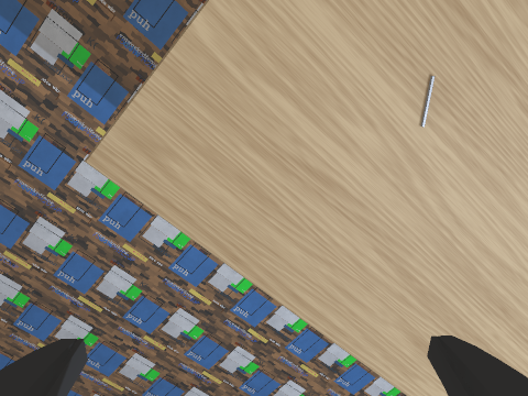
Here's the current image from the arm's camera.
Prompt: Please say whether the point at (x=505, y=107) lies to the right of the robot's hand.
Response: yes

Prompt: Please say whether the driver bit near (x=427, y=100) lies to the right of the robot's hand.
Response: yes

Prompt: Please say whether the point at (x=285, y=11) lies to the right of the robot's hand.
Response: yes

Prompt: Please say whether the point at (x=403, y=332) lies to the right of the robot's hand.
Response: yes

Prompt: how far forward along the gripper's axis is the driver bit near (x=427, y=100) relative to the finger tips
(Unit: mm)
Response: 245 mm

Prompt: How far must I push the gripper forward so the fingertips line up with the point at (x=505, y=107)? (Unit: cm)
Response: 24.9 cm

